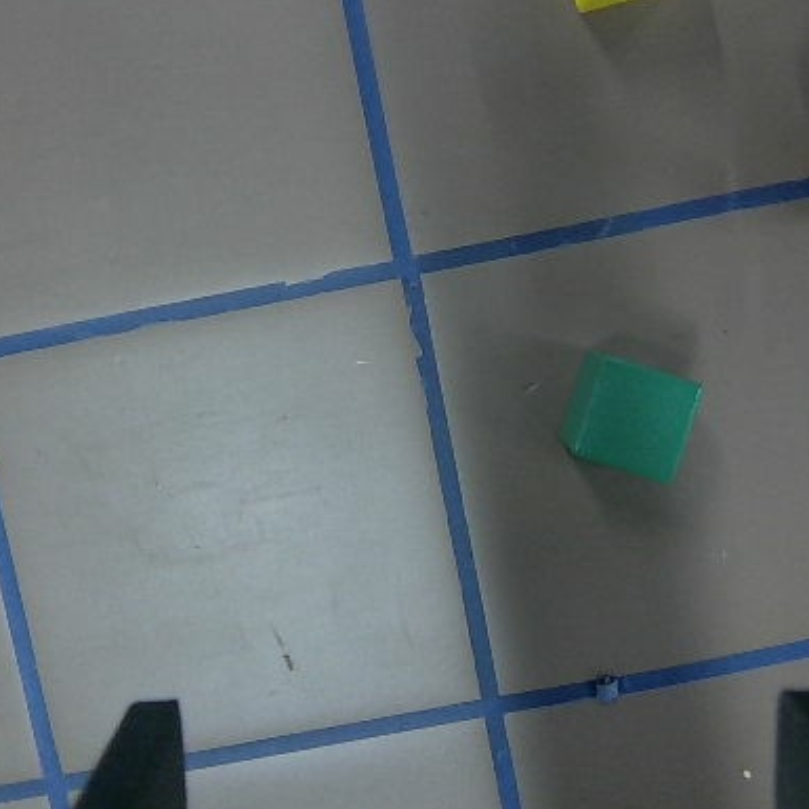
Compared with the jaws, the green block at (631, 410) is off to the right.
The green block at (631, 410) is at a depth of 45 centimetres.
